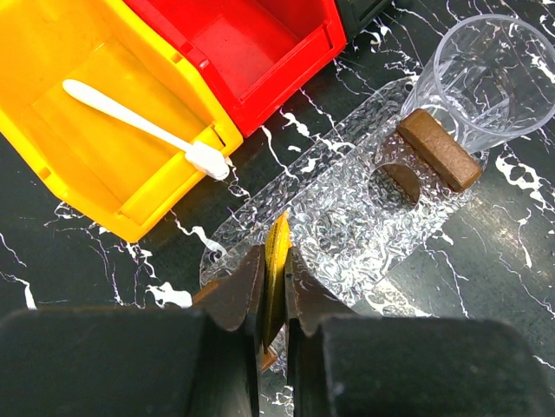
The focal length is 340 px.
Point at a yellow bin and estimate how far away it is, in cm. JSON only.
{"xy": [116, 173], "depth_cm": 29.0}
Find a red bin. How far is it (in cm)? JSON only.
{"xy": [255, 49], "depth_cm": 31.3}
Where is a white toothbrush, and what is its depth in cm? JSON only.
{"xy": [206, 160], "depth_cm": 23.6}
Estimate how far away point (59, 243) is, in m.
0.282
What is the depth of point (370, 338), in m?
0.038
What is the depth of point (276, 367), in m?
0.265
